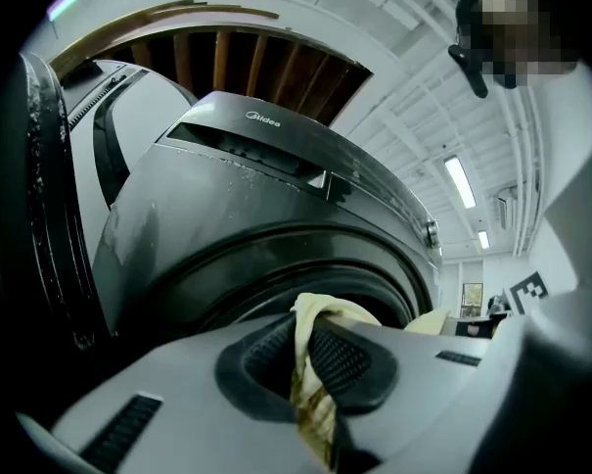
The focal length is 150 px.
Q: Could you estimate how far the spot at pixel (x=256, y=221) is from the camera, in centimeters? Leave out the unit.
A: 11.9
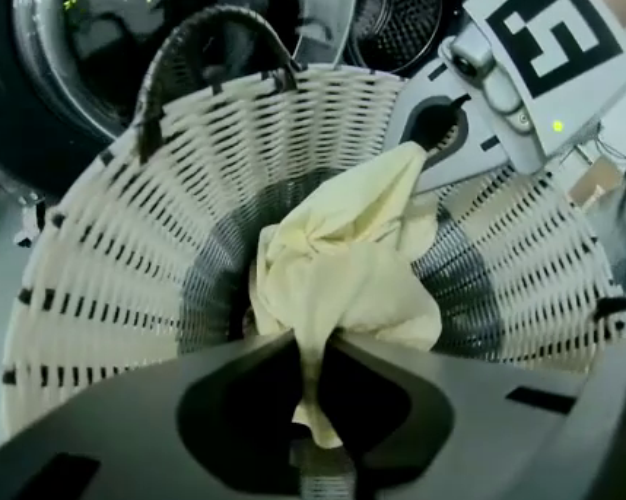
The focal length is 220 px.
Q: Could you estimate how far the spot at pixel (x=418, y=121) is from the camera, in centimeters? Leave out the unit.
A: 15.6
